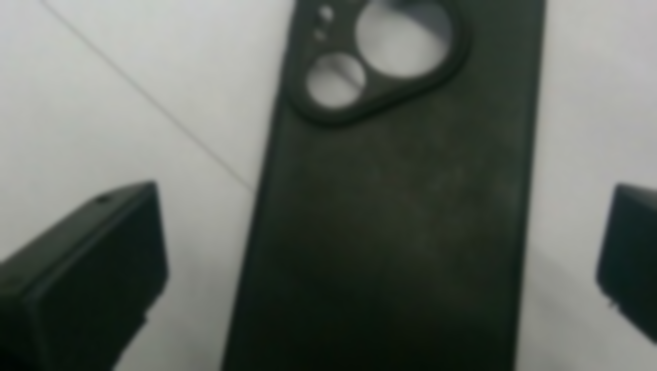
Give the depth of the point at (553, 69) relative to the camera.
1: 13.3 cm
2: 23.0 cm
1
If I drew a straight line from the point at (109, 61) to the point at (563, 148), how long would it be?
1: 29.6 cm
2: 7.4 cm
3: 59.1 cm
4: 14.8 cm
4
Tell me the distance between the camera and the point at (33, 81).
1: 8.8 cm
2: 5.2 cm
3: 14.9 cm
3
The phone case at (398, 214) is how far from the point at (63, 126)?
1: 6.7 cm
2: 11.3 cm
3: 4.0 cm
2
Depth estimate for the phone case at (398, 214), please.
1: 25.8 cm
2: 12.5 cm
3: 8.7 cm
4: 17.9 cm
2
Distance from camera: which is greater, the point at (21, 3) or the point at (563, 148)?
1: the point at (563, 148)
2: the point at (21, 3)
2
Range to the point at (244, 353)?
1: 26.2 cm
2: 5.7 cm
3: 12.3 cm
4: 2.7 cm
3
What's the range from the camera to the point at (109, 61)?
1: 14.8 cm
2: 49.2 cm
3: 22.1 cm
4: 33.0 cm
1
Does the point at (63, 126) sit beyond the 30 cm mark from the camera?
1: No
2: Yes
1
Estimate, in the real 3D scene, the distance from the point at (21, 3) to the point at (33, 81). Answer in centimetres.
3.1 cm
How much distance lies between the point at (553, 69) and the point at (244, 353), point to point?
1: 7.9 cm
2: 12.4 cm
2
